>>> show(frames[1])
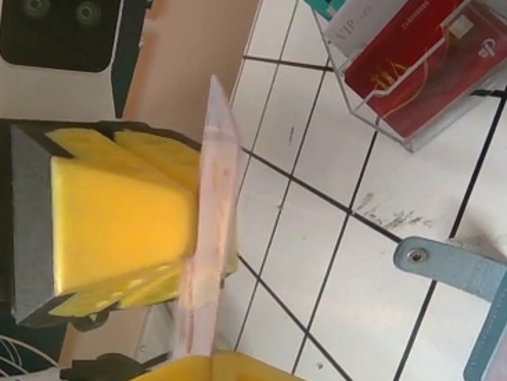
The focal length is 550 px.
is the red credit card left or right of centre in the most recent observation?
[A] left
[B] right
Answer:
B
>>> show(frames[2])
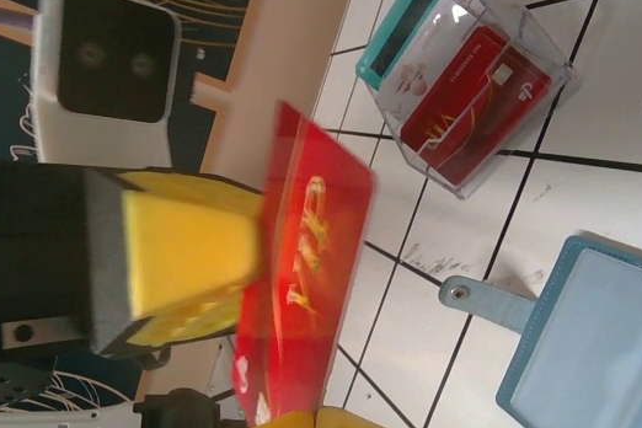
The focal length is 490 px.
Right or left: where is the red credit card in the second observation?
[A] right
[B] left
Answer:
A
